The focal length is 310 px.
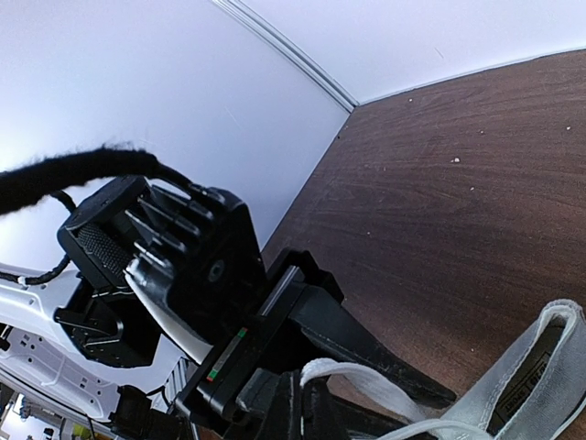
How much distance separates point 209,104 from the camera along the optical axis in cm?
60.9

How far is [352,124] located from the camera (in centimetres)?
63.5

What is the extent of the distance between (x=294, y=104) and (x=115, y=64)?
1.349 ft

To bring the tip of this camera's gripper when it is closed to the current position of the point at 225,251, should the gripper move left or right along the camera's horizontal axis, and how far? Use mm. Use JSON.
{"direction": "left", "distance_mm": 21}

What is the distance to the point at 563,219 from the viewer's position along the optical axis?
0.185m

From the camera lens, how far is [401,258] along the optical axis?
31.8 centimetres

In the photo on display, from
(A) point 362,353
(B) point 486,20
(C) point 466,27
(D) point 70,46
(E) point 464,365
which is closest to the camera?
(A) point 362,353

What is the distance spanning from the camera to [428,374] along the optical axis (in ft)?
0.701

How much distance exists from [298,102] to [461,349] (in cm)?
62.4

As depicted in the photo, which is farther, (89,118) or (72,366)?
(89,118)

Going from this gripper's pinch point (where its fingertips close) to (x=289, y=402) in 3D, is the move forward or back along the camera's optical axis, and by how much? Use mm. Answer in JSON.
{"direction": "back", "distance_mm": 20}

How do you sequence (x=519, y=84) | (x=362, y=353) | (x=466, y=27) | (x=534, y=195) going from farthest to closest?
(x=466, y=27) → (x=519, y=84) → (x=534, y=195) → (x=362, y=353)

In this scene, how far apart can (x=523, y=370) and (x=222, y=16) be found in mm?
780

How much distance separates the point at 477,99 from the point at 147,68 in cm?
60.6

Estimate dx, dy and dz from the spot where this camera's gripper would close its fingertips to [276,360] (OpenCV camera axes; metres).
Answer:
(-0.011, 0.008, 0.034)

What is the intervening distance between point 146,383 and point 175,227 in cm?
74.9

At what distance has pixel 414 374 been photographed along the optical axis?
0.343ft

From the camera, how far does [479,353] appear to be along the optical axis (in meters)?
0.190

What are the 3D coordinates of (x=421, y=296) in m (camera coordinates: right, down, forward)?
(0.115, 0.073, 0.267)

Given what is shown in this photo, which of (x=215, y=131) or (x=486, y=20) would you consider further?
(x=215, y=131)

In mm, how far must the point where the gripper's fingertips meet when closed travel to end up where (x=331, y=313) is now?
41

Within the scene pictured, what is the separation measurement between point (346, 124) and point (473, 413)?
0.616 metres

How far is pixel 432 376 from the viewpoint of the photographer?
0.688ft

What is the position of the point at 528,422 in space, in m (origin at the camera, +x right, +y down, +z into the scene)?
(0.115, 0.101, 0.101)

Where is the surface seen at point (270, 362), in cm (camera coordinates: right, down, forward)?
(-1.2, 6.2, 12.3)

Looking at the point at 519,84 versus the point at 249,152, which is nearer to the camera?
the point at 519,84

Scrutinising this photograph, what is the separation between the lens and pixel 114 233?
0.500 feet
